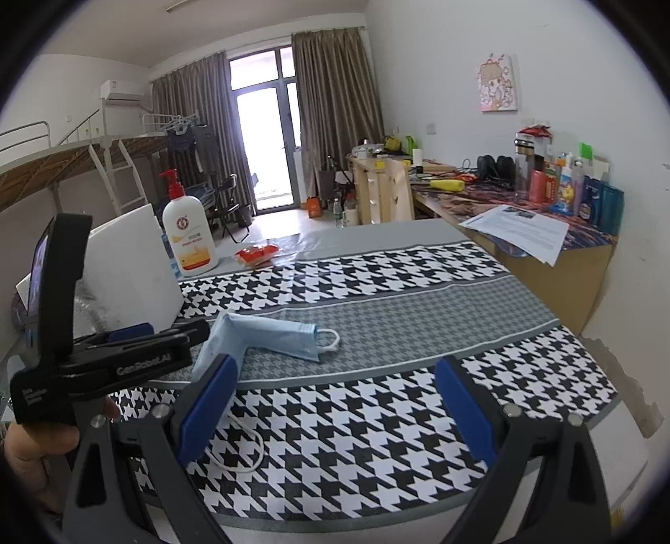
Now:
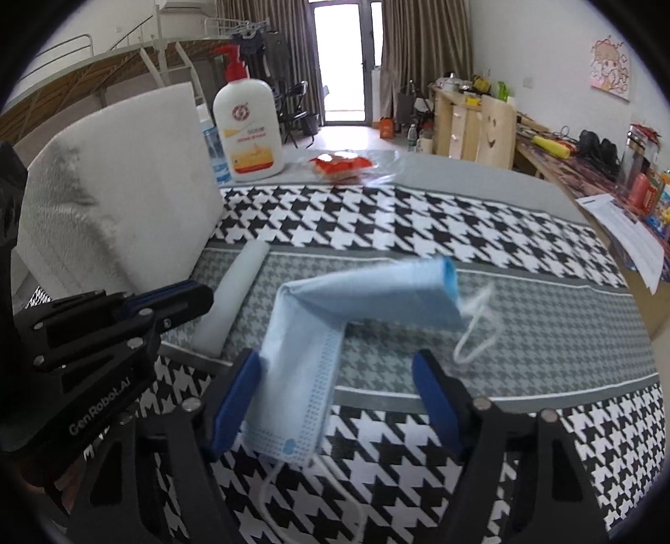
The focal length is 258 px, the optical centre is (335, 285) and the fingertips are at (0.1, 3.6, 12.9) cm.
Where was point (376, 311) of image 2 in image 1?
[268, 341]
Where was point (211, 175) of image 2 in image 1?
[168, 272]
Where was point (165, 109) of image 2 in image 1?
[133, 229]
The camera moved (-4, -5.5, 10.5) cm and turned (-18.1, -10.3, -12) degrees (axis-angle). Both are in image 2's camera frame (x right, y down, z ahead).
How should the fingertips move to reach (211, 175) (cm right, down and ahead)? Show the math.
In image 1: (168, 272)
Lens distortion: too large to triangulate
Depth by eye ≈ 20.6 cm
Right of the camera ≈ -11.7 cm
Down from the camera ≈ -10.4 cm
Offset = (right, down, depth) - fingertips = (-11.7, -10.4, 20.6) - (0.1, 3.6, 12.9) = (-11.8, -14.0, 7.7) cm
Is that point where the fingertips would close? no
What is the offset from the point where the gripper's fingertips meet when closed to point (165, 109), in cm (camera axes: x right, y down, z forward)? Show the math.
In image 1: (133, 229)
Lens distortion: too large to triangulate
Depth by eye ≈ 12.6 cm
Right of the camera ≈ -12.8 cm
Down from the camera ≈ -13.3 cm
Offset = (right, down, depth) - fingertips = (-12.8, -13.3, 12.6) - (0.1, 3.6, 12.9) = (-12.9, -16.9, -0.3) cm
Is that point where the fingertips would close? no
